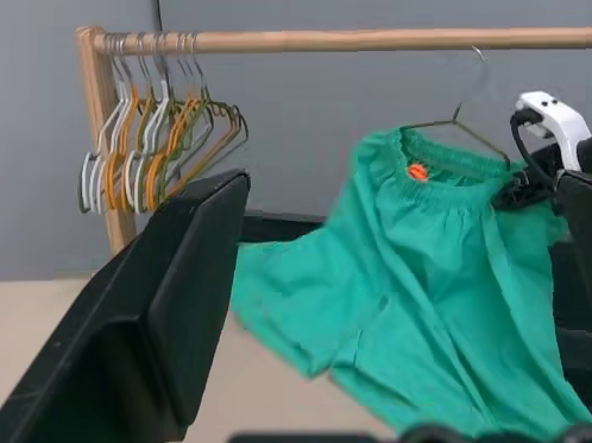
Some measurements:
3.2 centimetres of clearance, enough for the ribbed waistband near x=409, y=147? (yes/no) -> No.
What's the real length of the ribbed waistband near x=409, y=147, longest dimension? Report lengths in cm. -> It's 11.9 centimetres long.
